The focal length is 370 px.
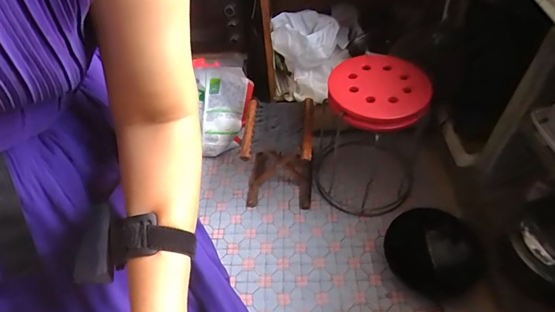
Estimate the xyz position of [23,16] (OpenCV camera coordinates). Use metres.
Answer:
(-0.134, -0.074, 0.196)

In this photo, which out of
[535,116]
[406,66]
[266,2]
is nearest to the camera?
[535,116]

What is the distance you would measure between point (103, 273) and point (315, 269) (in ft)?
3.216

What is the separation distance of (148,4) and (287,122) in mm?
1034

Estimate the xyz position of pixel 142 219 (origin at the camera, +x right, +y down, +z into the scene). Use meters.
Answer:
(-0.116, 0.055, 0.321)

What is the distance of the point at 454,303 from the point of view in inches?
43.62

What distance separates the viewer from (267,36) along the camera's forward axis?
4.179ft

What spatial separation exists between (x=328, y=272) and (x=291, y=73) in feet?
2.489

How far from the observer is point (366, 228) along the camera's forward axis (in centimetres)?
132.0

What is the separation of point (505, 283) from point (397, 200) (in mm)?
389

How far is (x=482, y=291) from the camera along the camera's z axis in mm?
1076

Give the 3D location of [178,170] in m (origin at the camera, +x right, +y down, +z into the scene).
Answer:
(-0.089, 0.013, 0.335)

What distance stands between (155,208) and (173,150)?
5.3 centimetres

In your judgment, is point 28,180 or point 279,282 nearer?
point 28,180

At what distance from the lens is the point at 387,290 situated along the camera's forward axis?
3.890 feet

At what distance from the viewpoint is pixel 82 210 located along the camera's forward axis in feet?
1.236

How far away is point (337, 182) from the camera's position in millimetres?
1471

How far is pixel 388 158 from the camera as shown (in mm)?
1325

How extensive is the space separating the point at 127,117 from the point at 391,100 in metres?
0.862

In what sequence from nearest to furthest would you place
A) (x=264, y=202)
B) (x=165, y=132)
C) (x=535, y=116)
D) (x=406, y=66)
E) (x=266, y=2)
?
(x=165, y=132)
(x=535, y=116)
(x=406, y=66)
(x=266, y=2)
(x=264, y=202)

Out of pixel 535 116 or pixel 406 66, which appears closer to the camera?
pixel 535 116

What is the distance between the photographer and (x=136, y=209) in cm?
32.6

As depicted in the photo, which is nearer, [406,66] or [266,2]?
[406,66]
